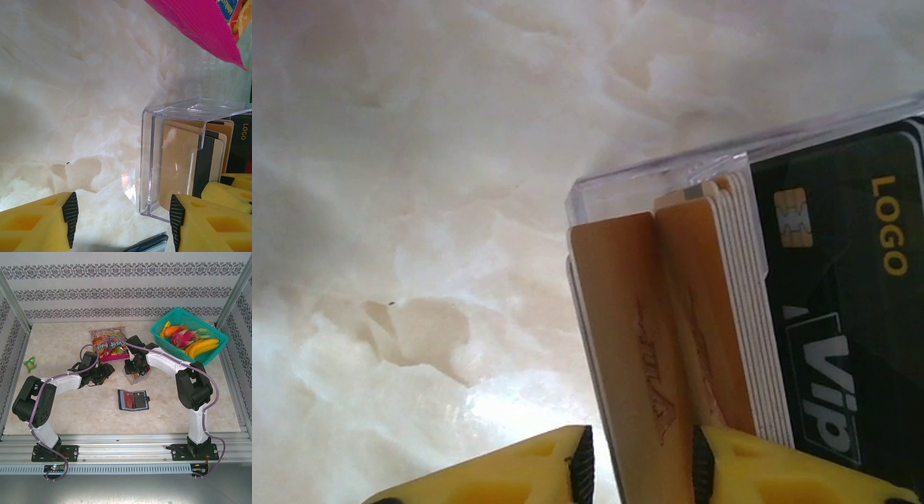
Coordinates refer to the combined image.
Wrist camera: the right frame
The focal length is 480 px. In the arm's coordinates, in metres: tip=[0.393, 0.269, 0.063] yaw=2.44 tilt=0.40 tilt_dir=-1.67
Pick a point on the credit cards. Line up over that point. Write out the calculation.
Credit cards: at (836, 336)
Where the gripper would land: (644, 449)
Gap right in the image: about 0.033 m
Gap up in the image: about 0.026 m
Image right, in the arm's axes = (cos(yaw), sin(yaw)) = (cos(2.44), sin(2.44)) = (-0.764, 0.645)
Image up, in the arm's axes = (-sin(yaw), cos(yaw)) = (-0.645, -0.764)
Move = gap right * image right + gap up * image up = 0.033 * (-0.764, 0.645) + 0.026 * (-0.645, -0.764) = (-0.042, 0.001) m
Target = tip + move = (0.393, 0.269) + (-0.042, 0.001) = (0.351, 0.270) m
Length of the move = sqrt((-0.042)^2 + 0.001^2) = 0.042 m
Lined up before the move (within 0.02 m)? 0.042 >= 0.02, so no
